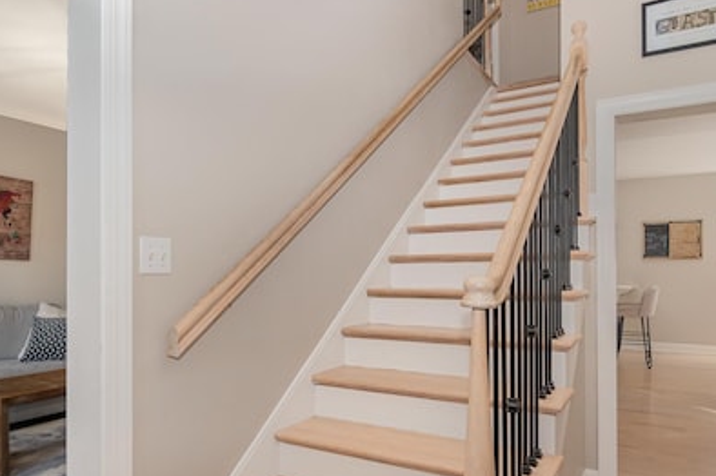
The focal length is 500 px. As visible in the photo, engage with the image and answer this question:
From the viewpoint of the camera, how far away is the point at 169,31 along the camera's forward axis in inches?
66.1

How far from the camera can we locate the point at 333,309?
7.82ft

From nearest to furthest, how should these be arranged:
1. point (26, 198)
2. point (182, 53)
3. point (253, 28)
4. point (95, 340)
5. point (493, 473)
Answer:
point (493, 473)
point (95, 340)
point (182, 53)
point (253, 28)
point (26, 198)

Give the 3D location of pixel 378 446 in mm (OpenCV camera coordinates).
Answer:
(77, 755, 1751)

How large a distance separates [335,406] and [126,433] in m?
0.92

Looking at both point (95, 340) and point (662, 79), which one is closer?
point (95, 340)

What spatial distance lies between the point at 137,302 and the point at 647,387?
17.4 feet

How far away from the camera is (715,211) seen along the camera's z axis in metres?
7.40

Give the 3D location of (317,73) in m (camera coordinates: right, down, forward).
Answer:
(-0.18, -0.72, 2.36)

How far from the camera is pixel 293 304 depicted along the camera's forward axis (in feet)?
6.96

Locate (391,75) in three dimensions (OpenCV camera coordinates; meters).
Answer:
(0.20, -0.91, 2.99)

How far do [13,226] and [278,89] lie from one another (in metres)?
4.01

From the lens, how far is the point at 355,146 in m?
2.60

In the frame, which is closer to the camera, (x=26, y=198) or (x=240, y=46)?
(x=240, y=46)

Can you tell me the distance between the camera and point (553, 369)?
6.19 ft

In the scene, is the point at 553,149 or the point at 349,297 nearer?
the point at 553,149

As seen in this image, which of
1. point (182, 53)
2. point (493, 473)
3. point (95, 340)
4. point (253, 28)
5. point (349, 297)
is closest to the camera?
point (493, 473)

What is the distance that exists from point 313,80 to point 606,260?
172 centimetres

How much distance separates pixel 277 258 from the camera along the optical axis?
205 centimetres

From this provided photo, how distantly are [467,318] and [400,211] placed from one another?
0.91 metres

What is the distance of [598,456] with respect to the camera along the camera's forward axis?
8.19 feet

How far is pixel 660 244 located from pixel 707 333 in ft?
4.82

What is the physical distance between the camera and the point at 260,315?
194 cm
